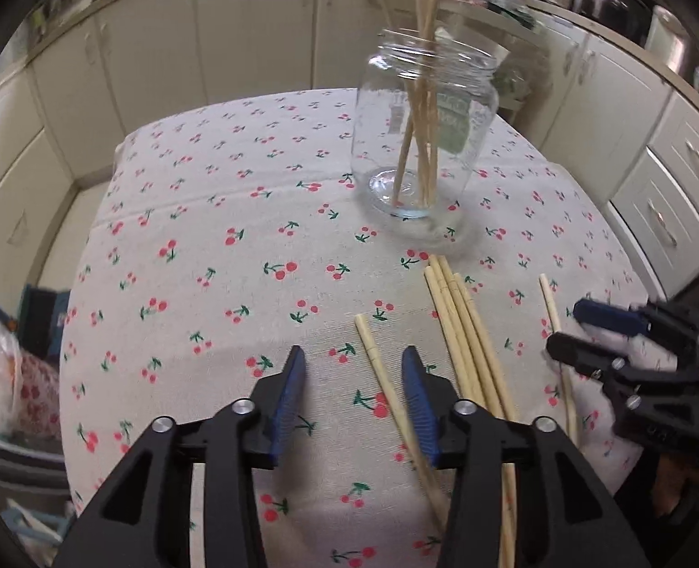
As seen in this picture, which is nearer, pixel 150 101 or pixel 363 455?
pixel 363 455

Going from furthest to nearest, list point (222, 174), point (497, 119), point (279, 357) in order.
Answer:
point (497, 119) > point (222, 174) > point (279, 357)

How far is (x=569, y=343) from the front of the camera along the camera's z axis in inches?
4.60

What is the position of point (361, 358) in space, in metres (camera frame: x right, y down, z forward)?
(0.006, 0.036, 0.133)

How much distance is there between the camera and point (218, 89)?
2.329ft

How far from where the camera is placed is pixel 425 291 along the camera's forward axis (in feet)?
0.518

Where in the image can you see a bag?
(7, 378)

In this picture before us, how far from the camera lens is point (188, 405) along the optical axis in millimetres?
109

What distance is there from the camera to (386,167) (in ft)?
0.536

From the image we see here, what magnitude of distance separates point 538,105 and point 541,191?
33.11 inches

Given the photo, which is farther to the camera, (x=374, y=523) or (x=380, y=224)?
(x=380, y=224)

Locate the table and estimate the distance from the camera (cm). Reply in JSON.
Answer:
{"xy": [194, 242], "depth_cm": 16.1}

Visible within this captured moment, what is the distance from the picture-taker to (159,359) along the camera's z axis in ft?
0.389

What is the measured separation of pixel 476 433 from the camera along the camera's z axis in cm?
6.4

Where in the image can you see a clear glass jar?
(424,137)

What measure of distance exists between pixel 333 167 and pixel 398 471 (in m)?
0.213

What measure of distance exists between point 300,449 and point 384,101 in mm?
177

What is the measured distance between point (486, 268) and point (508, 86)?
841 millimetres

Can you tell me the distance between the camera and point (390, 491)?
9.8cm

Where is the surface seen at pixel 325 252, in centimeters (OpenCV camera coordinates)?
(-1.4, -1.9, 16.7)
